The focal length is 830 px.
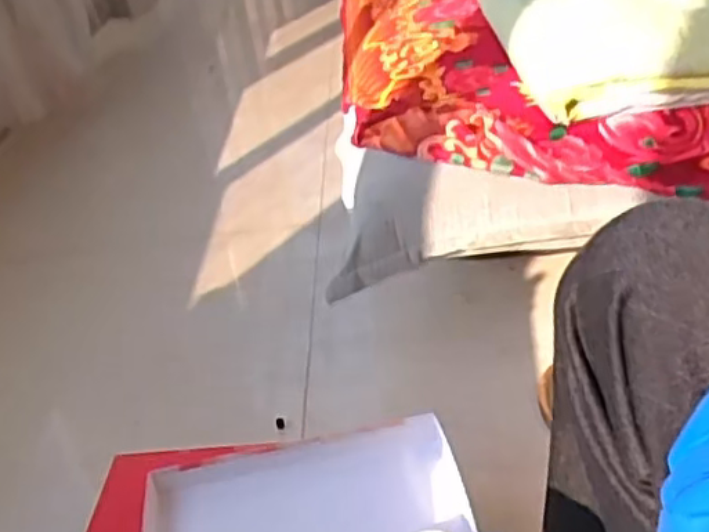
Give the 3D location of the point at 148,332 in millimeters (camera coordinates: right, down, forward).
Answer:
(-295, 96, 1194)

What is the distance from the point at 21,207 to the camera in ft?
4.959

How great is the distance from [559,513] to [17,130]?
145.1cm

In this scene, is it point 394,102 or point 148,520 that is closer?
point 148,520

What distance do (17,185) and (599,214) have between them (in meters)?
1.105

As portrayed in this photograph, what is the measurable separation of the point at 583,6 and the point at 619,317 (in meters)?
0.784

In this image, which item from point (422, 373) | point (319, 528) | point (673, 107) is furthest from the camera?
point (422, 373)

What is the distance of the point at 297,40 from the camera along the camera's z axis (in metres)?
2.308

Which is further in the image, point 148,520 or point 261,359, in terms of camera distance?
point 261,359

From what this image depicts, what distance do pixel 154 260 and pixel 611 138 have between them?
29.01 inches

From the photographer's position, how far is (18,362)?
1138 millimetres

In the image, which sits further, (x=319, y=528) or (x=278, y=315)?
(x=278, y=315)

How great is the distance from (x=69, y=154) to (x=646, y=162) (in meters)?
1.123

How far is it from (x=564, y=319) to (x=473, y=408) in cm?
60.0

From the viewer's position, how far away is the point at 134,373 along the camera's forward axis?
1.094 metres

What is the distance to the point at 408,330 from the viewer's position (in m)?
1.162

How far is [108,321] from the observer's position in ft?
4.042

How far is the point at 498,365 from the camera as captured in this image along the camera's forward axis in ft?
3.428

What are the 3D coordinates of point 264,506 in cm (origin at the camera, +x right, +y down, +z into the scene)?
(-8.4, 22.5, 77.0)

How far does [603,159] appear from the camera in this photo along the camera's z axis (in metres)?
0.913

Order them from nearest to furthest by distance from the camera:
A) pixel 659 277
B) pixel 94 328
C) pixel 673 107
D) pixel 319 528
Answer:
1. pixel 659 277
2. pixel 319 528
3. pixel 673 107
4. pixel 94 328

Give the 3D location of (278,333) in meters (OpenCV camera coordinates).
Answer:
(-0.111, 0.099, 1.211)

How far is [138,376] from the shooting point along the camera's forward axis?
42.82 inches
